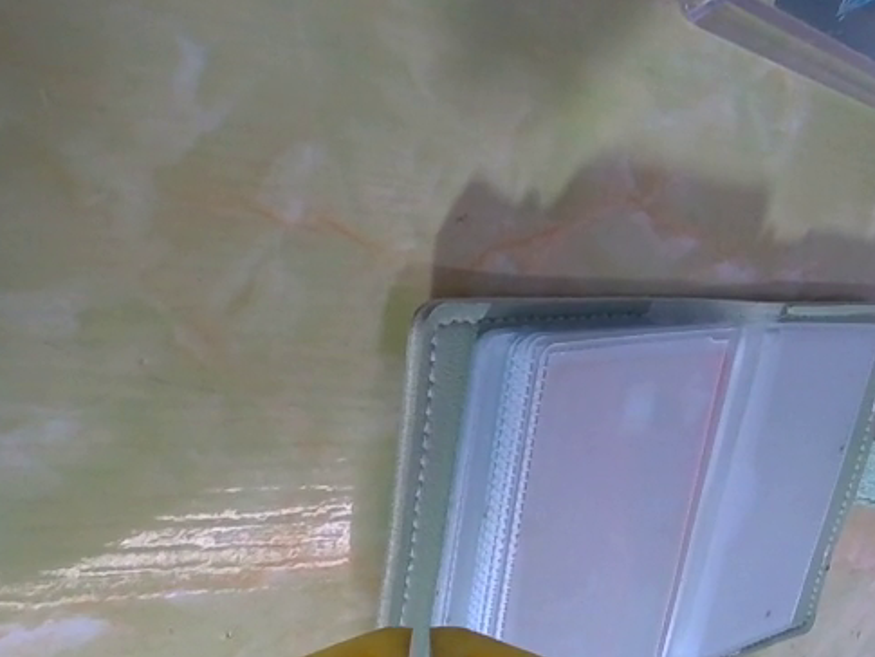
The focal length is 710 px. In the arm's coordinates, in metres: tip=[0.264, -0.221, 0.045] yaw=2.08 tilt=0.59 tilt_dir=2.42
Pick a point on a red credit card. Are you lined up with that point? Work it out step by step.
Red credit card: pixel (610, 486)
Where the gripper would land: (318, 516)
Gap right in the image ≈ 0.057 m
Gap up in the image ≈ -0.003 m
Image right, in the arm's axes = (cos(yaw), sin(yaw)) = (cos(2.08), sin(2.08)) = (-0.487, 0.873)
Image up, in the arm's axes = (-sin(yaw), cos(yaw)) = (-0.873, -0.487)
Move = gap right × image right + gap up × image up = 0.057 × (-0.487, 0.873) + (-0.003) × (-0.873, -0.487) = (-0.025, 0.051) m
Target = tip + move = (0.264, -0.221) + (-0.025, 0.051) = (0.239, -0.170) m
Length of the move = √((-0.025)² + 0.051²) = 0.057 m
Lined up (within 0.02 m)? 0.057 ≥ 0.02, so no
